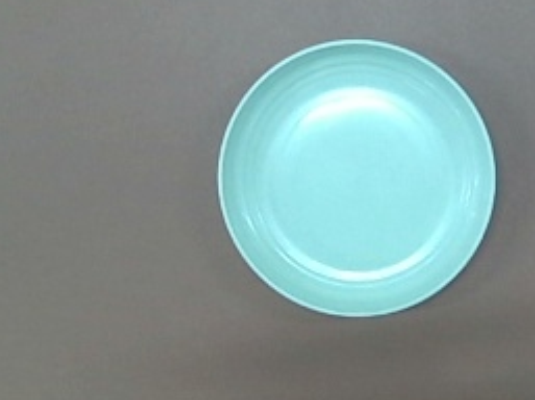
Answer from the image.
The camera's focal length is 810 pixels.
Q1. Is the breadth of the green plate at column 357, row 155 smaller than 27 centimeters? True or false?
A1. True.

